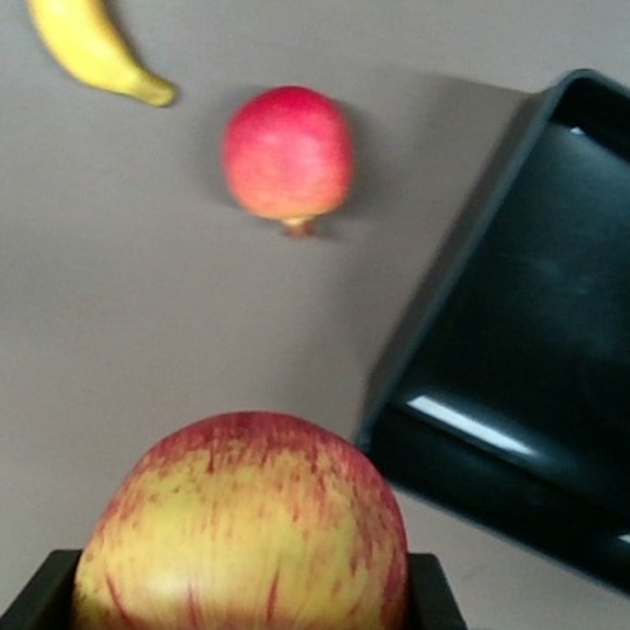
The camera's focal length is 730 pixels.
1. From which side should air be blown at the glossy black box at <627, 371> to move it toward the photo's middle, right or left? Answer in JSON.
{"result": "right"}
2. To get the red fruit at <287, 142> sharp after focusing on the apple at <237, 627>, would the focus have to move closer in? Answer in JSON.
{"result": "no"}
3. When adding a border on one side to centre the glossy black box at <627, 371>, which side gets the border, right or left? Answer in JSON.
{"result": "right"}
